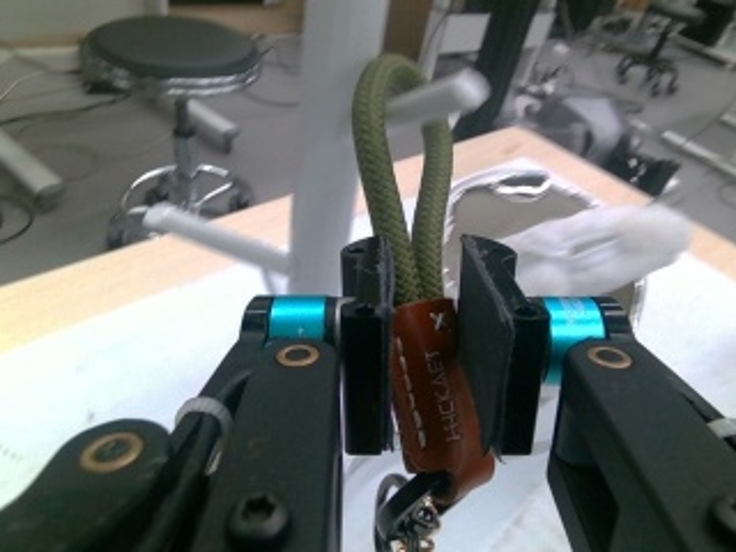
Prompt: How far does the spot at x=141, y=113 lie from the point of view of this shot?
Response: 1.78 metres

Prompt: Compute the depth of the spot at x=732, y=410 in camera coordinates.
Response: 0.34 metres

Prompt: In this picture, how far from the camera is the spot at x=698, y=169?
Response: 2.43 metres

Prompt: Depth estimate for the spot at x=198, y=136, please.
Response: 1.75 metres

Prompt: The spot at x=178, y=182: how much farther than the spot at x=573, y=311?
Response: 1.21 metres

